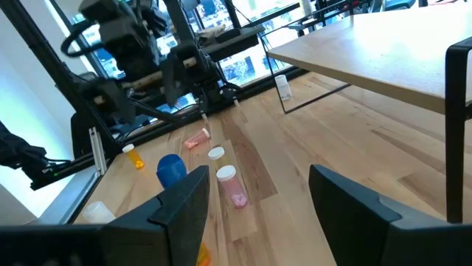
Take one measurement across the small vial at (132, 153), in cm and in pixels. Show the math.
Actual size ~ 6.6 cm
Edges: (126, 145), (142, 167)
Size in pixels = sqrt((142 - 126)**2 + (167 - 145)**2) = 27 px
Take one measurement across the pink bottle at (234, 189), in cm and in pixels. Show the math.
Actual size ~ 6.6 cm
Edges: (223, 167), (243, 207)
Size in pixels = sqrt((243 - 223)**2 + (207 - 167)**2) = 45 px
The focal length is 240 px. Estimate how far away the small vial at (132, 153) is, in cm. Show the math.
Distance = focal length * actual size / size in pixels = 240 * 6.6 / 27 = 58.7 cm
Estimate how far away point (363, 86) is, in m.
0.216
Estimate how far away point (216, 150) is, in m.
0.393
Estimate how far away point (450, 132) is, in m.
0.148
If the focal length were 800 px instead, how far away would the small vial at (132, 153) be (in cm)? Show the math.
Distance = focal length * actual size / size in pixels = 800 * 6.6 / 27 = 195.6 cm
